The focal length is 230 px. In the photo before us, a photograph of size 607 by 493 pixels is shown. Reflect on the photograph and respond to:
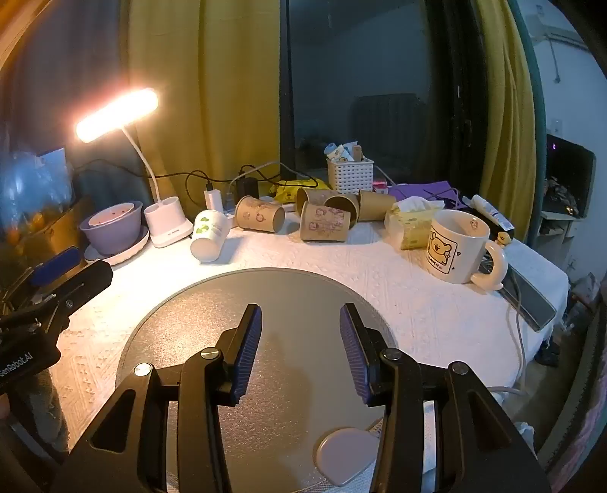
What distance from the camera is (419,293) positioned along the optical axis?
288 mm

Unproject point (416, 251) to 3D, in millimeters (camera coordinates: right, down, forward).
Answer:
(207, 5, 380)

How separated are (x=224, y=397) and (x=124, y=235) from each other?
0.47 m

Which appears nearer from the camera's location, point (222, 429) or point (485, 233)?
point (222, 429)

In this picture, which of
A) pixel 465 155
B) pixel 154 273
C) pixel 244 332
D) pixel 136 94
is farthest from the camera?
pixel 465 155

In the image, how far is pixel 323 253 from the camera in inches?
15.50

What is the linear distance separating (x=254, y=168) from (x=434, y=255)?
41.1 cm

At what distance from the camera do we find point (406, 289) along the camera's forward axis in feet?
0.98

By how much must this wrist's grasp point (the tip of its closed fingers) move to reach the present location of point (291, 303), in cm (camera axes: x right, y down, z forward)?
(-1.2, 3.3, 15.9)

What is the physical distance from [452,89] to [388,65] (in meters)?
0.34

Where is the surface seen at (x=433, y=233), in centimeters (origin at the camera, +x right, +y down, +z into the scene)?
(19.8, -2.3, 30.6)

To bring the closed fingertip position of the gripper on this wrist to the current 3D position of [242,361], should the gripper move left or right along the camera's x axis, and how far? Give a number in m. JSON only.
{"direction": "left", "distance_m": 0.023}

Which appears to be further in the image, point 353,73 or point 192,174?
point 353,73

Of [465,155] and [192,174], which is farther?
[465,155]

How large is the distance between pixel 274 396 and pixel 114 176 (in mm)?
590

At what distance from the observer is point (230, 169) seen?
0.51 m

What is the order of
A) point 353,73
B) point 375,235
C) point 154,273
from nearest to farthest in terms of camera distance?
point 154,273
point 375,235
point 353,73

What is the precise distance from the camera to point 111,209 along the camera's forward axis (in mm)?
429

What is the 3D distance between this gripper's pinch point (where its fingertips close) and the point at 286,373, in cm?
11.1

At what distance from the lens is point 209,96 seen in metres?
0.40

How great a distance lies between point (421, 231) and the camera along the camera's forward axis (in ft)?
1.20

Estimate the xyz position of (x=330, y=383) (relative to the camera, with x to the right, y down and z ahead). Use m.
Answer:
(0.028, 0.124, 0.188)

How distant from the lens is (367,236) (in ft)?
1.43

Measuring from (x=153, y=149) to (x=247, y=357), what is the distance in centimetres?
50.4

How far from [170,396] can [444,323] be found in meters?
0.29

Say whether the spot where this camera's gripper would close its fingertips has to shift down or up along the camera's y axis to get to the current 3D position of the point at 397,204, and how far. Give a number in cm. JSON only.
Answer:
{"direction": "up", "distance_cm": 11.7}

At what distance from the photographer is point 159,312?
0.27 metres
